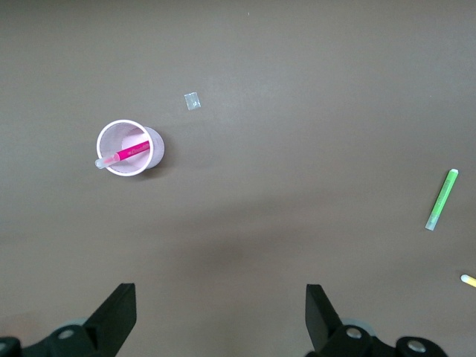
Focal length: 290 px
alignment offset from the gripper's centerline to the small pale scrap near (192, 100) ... left by 3.2in / up by 7.2in
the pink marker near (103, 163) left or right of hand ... left
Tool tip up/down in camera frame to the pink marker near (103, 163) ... up
